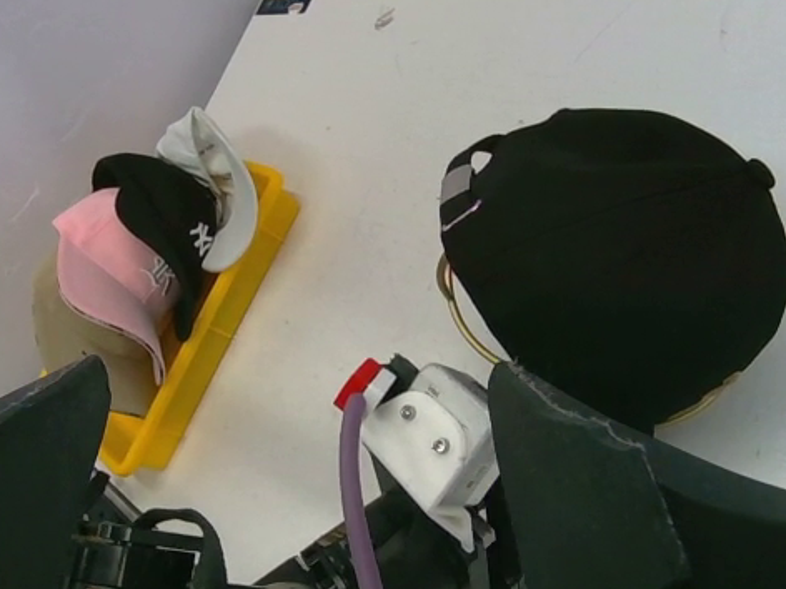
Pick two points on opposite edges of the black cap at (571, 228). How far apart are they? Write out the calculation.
True span ≈ 18.5 cm
Endpoints: (449, 163), (771, 335)
Span in pixels = √((771 − 449)² + (335 − 163)²) = 365 px
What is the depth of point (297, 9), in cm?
90.7
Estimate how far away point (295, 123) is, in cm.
82.2
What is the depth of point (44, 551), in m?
0.115
